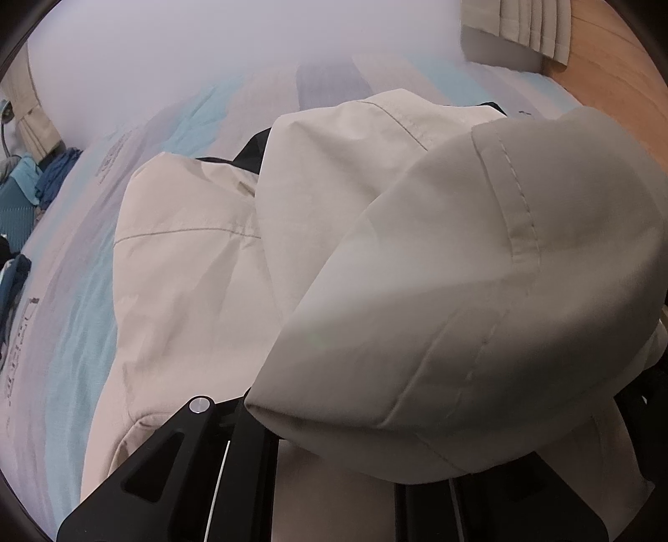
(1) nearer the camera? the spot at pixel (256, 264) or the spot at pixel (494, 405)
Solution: The nearer one is the spot at pixel (494, 405).
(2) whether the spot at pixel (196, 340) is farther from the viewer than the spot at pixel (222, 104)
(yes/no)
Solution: No
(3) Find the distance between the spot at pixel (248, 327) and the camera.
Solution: Roughly 4.9 inches from the viewpoint.
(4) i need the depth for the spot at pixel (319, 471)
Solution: Its depth is about 3.6 inches.
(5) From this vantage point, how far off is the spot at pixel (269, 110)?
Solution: Estimated at 15.3 inches.
